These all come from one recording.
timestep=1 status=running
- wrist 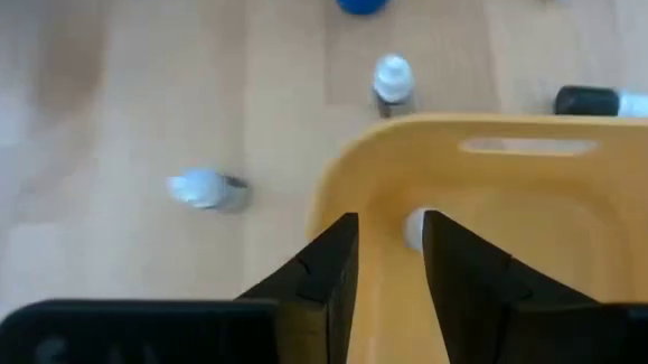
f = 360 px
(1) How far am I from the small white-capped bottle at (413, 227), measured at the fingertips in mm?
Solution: 69
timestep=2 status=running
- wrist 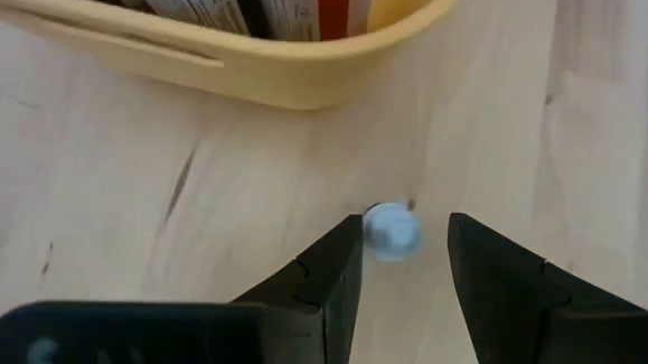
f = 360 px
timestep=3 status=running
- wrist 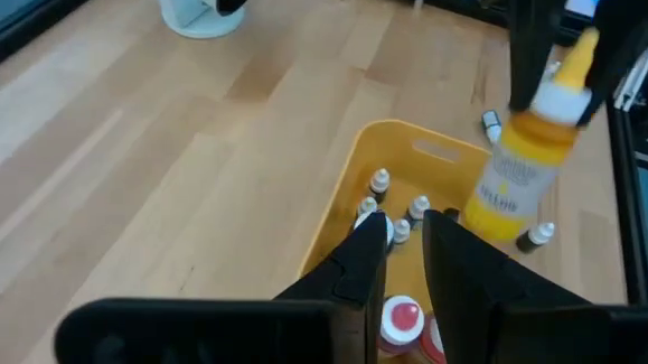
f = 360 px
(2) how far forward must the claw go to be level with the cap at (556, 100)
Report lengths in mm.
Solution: 81
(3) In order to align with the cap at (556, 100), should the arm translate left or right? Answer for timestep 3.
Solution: right
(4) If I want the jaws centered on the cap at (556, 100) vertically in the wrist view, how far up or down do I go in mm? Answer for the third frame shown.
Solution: up: 26
